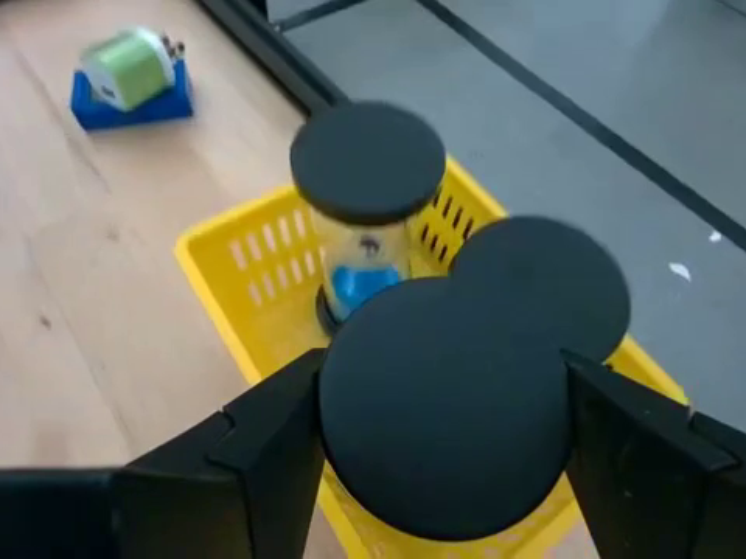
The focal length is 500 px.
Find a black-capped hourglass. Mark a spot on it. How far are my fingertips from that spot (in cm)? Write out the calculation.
Where the fingertips would meet: pixel (436, 365), depth ≈ 10.9 cm
Black-capped hourglass: pixel (442, 407), depth ≈ 8.8 cm
Ahead = object depth - fingertip depth = 8.8 - 10.9 = -2.1 cm
Right of the fingertips ≈ -0.1 cm
Down from the fingertips ≈ 0.4 cm
Straight-line distance = √(ahead² + right² + down²) = √((-2.1)² + (-0.1)² + 0.4²) = 2.1 cm
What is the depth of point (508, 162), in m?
1.419
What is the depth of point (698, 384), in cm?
109.4
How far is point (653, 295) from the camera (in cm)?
121.1
